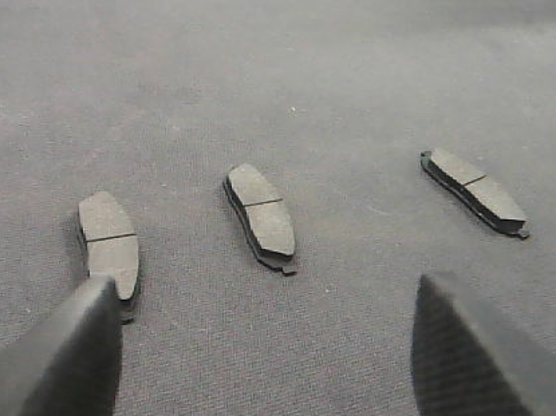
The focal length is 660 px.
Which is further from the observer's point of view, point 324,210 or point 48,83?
point 48,83

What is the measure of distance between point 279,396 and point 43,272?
0.171m

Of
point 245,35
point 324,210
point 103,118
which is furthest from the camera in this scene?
point 245,35

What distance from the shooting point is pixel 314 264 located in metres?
0.479

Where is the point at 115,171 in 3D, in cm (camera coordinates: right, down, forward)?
(-12.8, -2.9, 51.8)

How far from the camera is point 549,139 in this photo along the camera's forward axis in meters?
0.661

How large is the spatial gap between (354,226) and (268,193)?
2.82 inches

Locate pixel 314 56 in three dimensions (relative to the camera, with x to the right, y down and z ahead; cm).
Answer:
(4.0, -16.7, 71.6)

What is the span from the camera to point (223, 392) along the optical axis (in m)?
0.391

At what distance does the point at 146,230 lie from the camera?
0.475 m

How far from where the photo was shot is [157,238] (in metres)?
0.471

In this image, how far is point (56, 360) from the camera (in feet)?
0.307

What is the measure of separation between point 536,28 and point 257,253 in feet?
2.004

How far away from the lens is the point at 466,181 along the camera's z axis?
563 millimetres

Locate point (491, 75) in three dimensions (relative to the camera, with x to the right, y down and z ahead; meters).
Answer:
(0.243, -0.152, 0.750)

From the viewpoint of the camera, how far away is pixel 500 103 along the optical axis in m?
0.702

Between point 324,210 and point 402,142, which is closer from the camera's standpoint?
point 324,210

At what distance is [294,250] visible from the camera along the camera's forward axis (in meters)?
0.470

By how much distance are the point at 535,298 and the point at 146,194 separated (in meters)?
0.296

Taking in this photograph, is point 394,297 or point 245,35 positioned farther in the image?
point 245,35

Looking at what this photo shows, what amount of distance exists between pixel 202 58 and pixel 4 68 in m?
0.191

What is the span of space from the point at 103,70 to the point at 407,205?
1.034ft

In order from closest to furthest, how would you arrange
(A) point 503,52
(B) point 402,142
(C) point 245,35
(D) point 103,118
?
1. (D) point 103,118
2. (B) point 402,142
3. (C) point 245,35
4. (A) point 503,52
